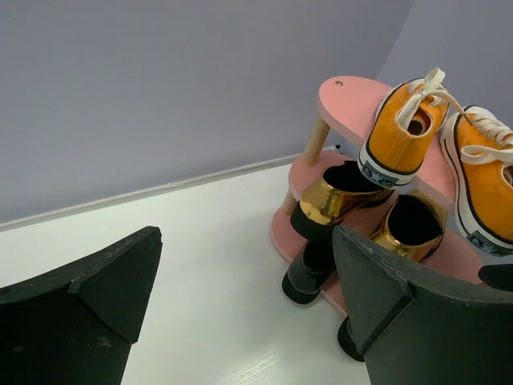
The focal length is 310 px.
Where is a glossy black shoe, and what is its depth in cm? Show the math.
Pixel: (313, 268)
Edge pixels: (296, 258), (327, 279)
Apparent span = √((327 - 296)² + (279 - 258)²) = 37 px
Real span ≈ 6.8 cm
Distance from the camera = focal length · real span / apparent span = 310 · 6.8 / 37 = 57.0 cm
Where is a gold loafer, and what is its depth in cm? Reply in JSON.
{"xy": [341, 190], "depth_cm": 42.8}
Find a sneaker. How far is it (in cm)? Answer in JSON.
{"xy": [486, 200], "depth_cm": 30.0}
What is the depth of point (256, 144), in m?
0.815
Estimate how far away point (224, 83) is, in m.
0.620
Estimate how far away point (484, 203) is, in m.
0.302
